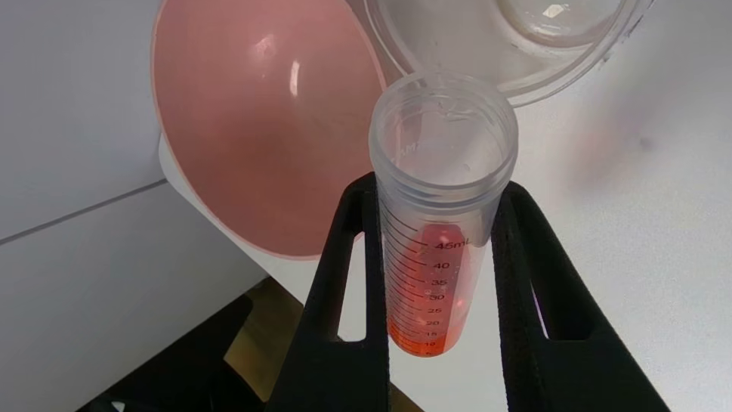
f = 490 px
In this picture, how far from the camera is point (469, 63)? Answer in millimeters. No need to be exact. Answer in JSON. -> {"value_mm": 244}
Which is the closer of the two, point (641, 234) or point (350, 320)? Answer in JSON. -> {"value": "point (641, 234)"}
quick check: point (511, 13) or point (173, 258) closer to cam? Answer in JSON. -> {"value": "point (511, 13)"}
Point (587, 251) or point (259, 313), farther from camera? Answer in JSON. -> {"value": "point (259, 313)"}
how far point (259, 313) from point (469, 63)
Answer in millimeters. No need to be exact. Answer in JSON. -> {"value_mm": 1688}
